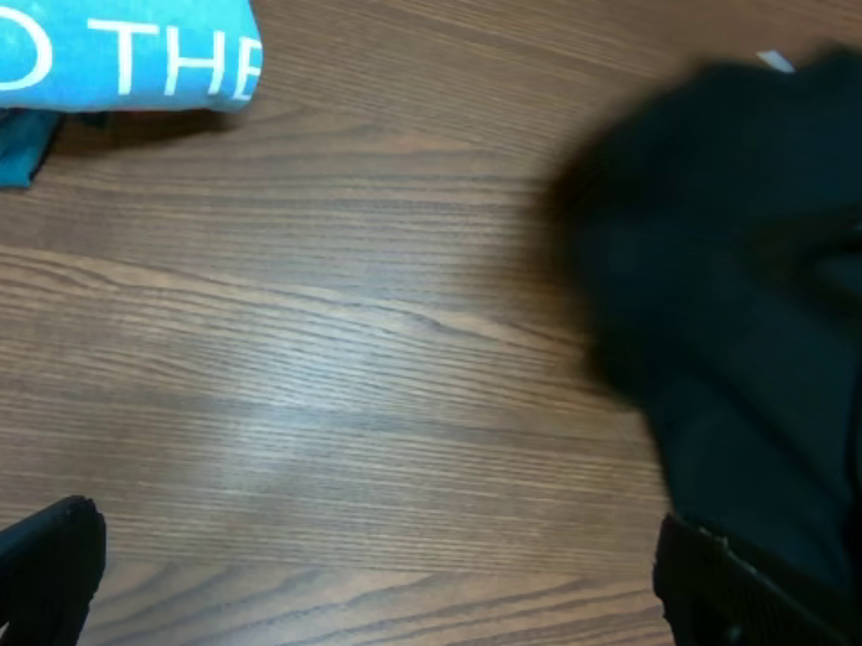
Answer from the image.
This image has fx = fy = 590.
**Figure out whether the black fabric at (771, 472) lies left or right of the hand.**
right

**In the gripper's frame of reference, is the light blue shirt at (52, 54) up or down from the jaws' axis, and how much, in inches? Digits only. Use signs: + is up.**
3

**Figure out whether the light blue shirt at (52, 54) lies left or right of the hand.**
left

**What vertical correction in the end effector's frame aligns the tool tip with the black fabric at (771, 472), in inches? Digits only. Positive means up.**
-8

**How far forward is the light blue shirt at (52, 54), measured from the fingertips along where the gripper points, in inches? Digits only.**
8

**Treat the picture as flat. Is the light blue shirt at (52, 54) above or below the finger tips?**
above

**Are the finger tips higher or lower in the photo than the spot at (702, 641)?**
higher

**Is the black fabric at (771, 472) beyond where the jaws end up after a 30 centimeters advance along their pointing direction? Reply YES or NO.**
NO

